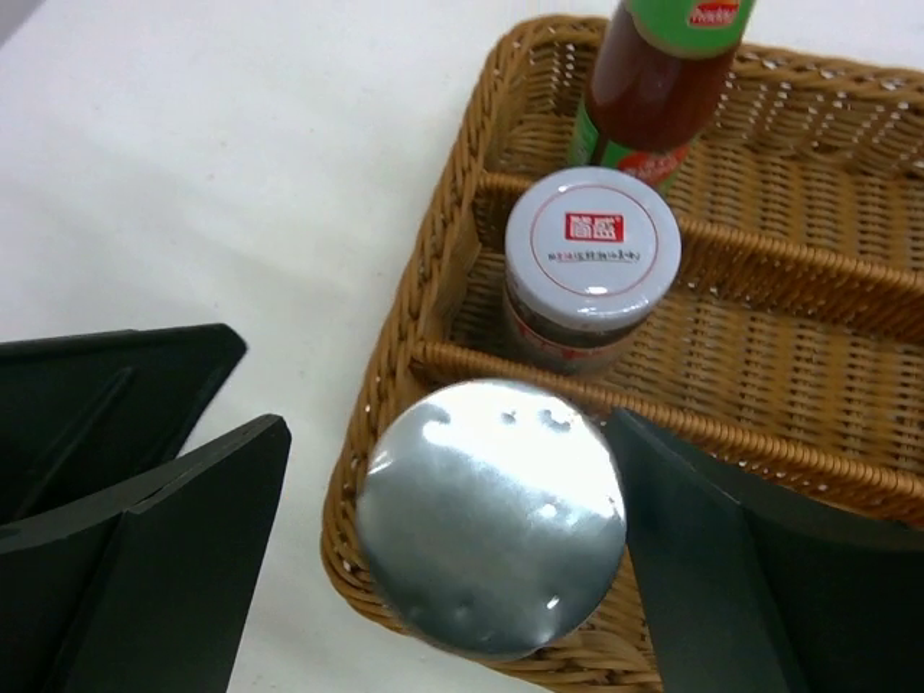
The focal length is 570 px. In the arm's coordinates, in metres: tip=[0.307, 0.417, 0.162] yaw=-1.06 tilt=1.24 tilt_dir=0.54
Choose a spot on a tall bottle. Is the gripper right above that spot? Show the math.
Tall bottle: pixel (666, 57)
Where the gripper would land: (479, 490)
Offset right in the picture ≈ 0.073 m
Offset up in the picture ≈ 0.122 m
Picture right, in the arm's axes = (cos(yaw), sin(yaw)) = (cos(-1.06), sin(-1.06)) = (0.489, -0.872)
Picture up, in the arm's axes = (-sin(yaw), cos(yaw)) = (0.872, 0.489)
Move = offset right × picture right + offset up × picture up = 0.073 × (0.489, -0.872) + 0.122 × (0.872, 0.489) = (0.142, -0.004) m
New position = tip + move = (0.307, 0.417) + (0.142, -0.004) = (0.449, 0.413) m
Distance to move = √(0.142² + (-0.004)²) = 0.142 m
Lined up (within 0.02 m)? 0.142 ≥ 0.02, so no
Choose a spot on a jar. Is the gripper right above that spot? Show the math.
Jar: pixel (592, 246)
Where the gripper would land: (479, 490)
Offset right in the picture ≈ 0.049 m
Offset up in the picture ≈ 0.070 m
Picture right, in the arm's axes = (cos(yaw), sin(yaw)) = (cos(-1.06), sin(-1.06)) = (0.489, -0.872)
Picture up, in the arm's axes = (-sin(yaw), cos(yaw)) = (0.872, 0.489)
Move = offset right × picture right + offset up × picture up = 0.049 × (0.489, -0.872) + 0.070 × (0.872, 0.489) = (0.085, -0.008) m
New position = tip + move = (0.307, 0.417) + (0.085, -0.008) = (0.392, 0.409) m
Distance to move = √(0.085² + (-0.008)²) = 0.085 m
Lined up (within 0.02 m)? 0.085 ≥ 0.02, so no
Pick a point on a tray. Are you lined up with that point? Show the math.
Tray: pixel (777, 360)
Where the gripper would land: (479, 490)
Offset right in the picture ≈ 0.148 m
Offset up in the picture ≈ 0.058 m
Picture right, in the arm's axes = (cos(yaw), sin(yaw)) = (cos(-1.06), sin(-1.06)) = (0.489, -0.872)
Picture up, in the arm's axes = (-sin(yaw), cos(yaw)) = (0.872, 0.489)
Move = offset right × picture right + offset up × picture up = 0.148 × (0.489, -0.872) + 0.058 × (0.872, 0.489) = (0.123, -0.101) m
New position = tip + move = (0.307, 0.417) + (0.123, -0.101) = (0.430, 0.316) m
Distance to move = √(0.123² + (-0.101)²) = 0.159 m
Lined up (within 0.02 m)? 0.159 ≥ 0.02, so no
